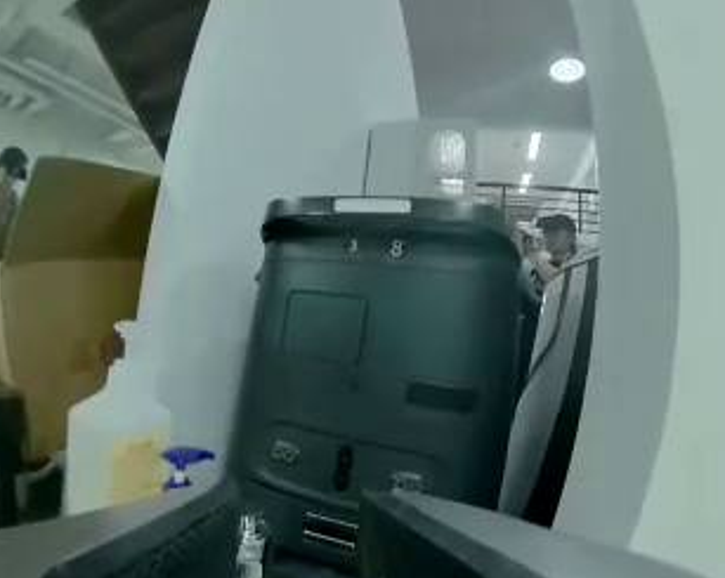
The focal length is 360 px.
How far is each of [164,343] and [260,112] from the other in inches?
27.01

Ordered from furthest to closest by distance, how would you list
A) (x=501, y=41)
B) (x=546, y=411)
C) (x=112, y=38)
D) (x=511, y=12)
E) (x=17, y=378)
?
1. (x=501, y=41)
2. (x=511, y=12)
3. (x=112, y=38)
4. (x=546, y=411)
5. (x=17, y=378)

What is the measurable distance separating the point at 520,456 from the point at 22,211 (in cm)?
126.5

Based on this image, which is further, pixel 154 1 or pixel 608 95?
pixel 154 1

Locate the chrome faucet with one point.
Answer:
(244, 576)

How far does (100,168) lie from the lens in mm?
587

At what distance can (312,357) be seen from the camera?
643 mm

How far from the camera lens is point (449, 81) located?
5172 millimetres

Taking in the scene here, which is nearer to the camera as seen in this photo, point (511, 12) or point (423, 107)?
point (511, 12)

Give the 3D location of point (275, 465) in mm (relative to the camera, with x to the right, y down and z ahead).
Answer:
(-163, 347, 634)

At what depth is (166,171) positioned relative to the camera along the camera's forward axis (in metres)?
0.730

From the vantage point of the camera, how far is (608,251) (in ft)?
1.425

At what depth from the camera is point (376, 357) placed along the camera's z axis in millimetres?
616

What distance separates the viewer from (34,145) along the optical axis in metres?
2.101

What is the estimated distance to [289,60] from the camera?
103.8cm

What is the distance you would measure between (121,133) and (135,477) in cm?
375.9

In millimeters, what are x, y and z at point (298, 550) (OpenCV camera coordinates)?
(-110, 516, 594)

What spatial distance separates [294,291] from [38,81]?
2.861m
